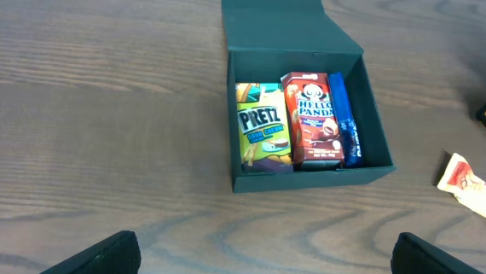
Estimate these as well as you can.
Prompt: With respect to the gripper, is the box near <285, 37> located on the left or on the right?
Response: right

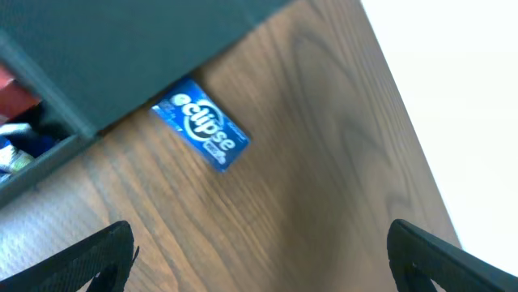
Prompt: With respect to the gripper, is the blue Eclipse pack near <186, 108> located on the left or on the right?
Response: left

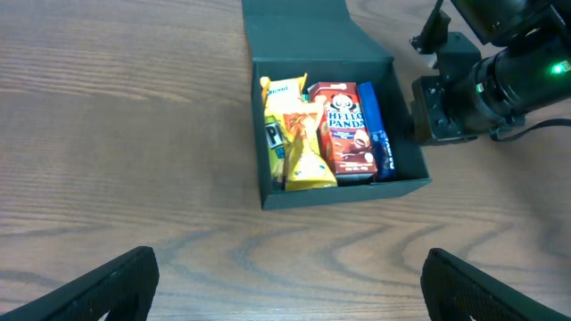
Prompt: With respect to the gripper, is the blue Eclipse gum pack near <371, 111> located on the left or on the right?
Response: right

